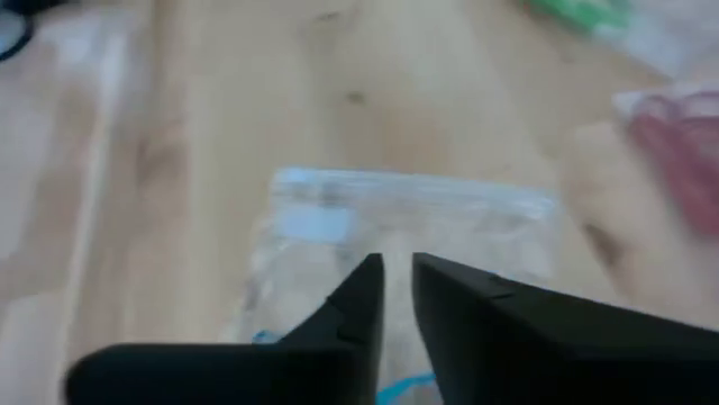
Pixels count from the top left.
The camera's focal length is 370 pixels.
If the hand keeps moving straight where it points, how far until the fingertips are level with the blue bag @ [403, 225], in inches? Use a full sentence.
The remaining forward travel before the fingers are even with the blue bag @ [403, 225] is 3.8 inches.
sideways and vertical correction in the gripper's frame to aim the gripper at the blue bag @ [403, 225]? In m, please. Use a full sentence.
Aligning the claw with the blue bag @ [403, 225] in the tool frame takes 0.014 metres right and 0.029 metres down.
